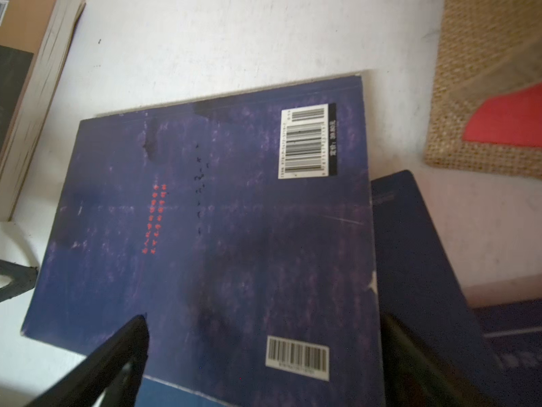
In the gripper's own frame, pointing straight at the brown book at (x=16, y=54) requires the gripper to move up.
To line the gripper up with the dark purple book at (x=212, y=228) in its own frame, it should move 2 cm to the left and 2 cm up.
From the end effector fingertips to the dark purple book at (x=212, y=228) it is 5 cm.
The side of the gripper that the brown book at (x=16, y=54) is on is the left.
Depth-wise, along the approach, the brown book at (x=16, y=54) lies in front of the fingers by 19 cm.
